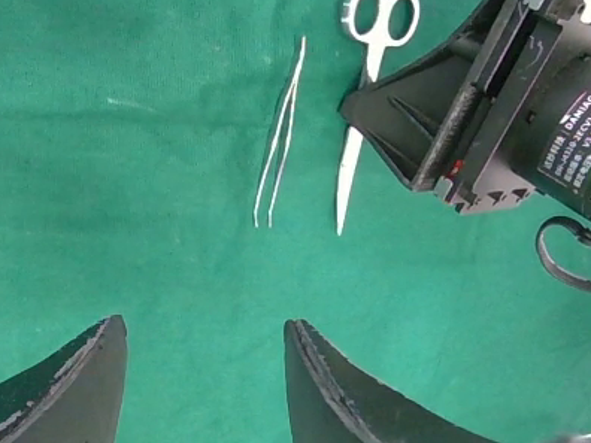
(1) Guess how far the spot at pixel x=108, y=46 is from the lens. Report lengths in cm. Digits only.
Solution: 25.7
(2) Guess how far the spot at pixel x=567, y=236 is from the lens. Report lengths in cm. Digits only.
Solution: 46.8
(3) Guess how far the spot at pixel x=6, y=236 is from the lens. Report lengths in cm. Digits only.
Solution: 26.1
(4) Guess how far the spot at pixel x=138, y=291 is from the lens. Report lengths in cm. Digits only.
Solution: 30.5
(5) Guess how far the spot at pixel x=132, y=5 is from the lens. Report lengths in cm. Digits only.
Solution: 25.7
